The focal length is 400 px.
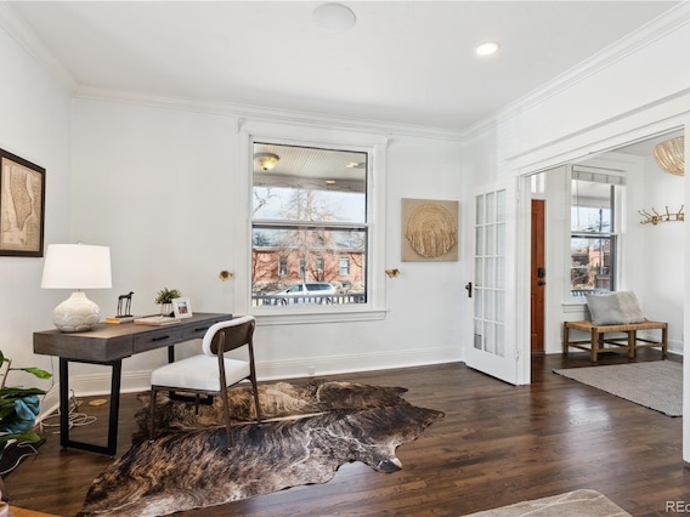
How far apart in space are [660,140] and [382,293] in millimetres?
3740

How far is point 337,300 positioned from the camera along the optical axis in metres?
4.34

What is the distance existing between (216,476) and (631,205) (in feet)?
20.0

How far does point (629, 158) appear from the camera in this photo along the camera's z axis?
551 cm

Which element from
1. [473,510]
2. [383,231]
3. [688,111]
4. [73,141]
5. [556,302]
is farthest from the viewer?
[556,302]

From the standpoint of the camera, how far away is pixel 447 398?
348 cm

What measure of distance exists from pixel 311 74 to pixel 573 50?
1942mm

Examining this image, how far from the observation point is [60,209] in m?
3.37

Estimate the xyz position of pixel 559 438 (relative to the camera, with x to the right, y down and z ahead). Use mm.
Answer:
(1451, 1221, 2684)

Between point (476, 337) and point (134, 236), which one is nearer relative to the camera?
point (134, 236)

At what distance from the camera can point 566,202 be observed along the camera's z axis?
5.25 meters

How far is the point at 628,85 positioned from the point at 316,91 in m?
2.38

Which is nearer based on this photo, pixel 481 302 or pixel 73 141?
pixel 73 141

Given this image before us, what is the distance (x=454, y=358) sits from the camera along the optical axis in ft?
15.3

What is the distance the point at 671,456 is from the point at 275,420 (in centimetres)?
257

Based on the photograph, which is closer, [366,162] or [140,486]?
[140,486]

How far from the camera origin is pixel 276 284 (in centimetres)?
413

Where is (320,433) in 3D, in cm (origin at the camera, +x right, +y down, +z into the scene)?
(-17, 119, 274)

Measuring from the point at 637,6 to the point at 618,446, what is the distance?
2.71 m

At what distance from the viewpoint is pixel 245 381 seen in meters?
3.96

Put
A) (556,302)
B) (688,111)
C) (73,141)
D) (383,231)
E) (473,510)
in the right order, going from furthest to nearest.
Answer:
(556,302) → (383,231) → (73,141) → (688,111) → (473,510)

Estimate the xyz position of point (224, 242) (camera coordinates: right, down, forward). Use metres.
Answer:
(-1.16, -0.16, 3.91)

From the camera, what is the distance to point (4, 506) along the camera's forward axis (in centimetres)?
116
